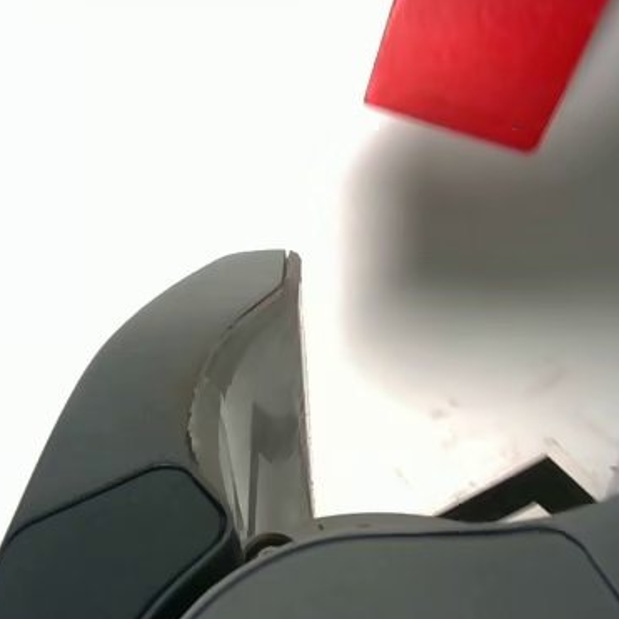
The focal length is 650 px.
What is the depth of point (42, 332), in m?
0.256
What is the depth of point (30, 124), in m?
0.208
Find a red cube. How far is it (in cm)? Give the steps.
Location: (489, 30)
Edges: (396, 3), (580, 57)
Span in pixels = √((580 - 396)² + (57 - 3)²) = 192 px
Actual span ≈ 4.0 cm
Depth = focal length · actual span / span in pixels = 650 · 4.0 / 192 = 13.5 cm
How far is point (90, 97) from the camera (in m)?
0.199
